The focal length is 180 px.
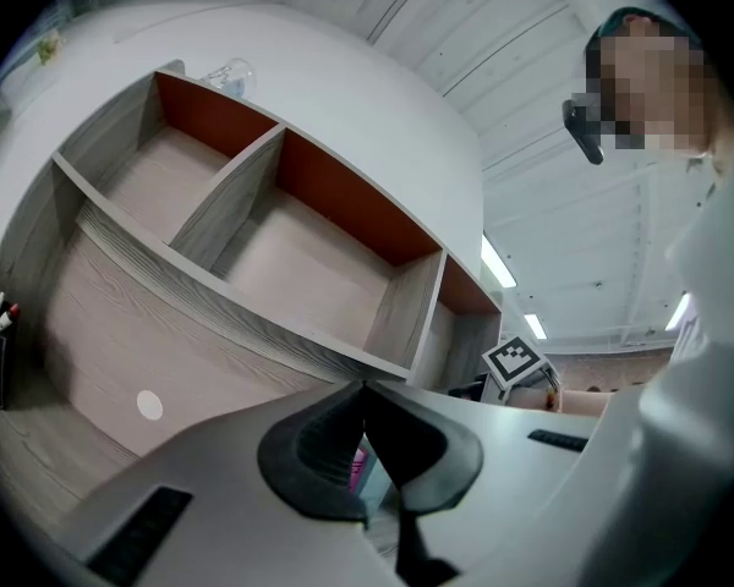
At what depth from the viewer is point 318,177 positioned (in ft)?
0.824

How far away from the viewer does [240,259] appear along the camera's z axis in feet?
0.842

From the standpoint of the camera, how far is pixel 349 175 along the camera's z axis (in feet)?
0.758

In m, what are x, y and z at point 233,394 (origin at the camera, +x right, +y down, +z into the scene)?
(-0.202, 0.154, 0.222)

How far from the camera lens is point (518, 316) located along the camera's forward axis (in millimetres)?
3060

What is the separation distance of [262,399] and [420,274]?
1.085ft

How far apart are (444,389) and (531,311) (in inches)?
152.78

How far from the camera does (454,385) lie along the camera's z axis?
39.3 centimetres

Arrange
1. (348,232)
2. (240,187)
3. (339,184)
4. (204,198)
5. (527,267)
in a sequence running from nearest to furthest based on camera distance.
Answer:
(204,198)
(240,187)
(339,184)
(348,232)
(527,267)

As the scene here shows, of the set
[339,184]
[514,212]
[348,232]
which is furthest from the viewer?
[514,212]

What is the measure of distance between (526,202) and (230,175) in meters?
2.240

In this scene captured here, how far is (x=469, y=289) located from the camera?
0.363 metres

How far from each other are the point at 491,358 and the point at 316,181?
363mm

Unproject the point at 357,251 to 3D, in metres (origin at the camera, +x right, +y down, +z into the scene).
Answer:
(-0.018, -0.085, 0.363)

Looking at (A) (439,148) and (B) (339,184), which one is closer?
(B) (339,184)

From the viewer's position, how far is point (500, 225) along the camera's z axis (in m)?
1.758

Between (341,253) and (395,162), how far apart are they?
1.485ft

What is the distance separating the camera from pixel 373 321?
14.27 inches

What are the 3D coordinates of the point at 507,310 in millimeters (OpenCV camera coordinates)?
(2737, 326, 3124)

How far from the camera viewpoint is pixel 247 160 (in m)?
0.157

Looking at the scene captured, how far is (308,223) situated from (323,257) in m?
0.070

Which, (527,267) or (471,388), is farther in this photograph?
(527,267)
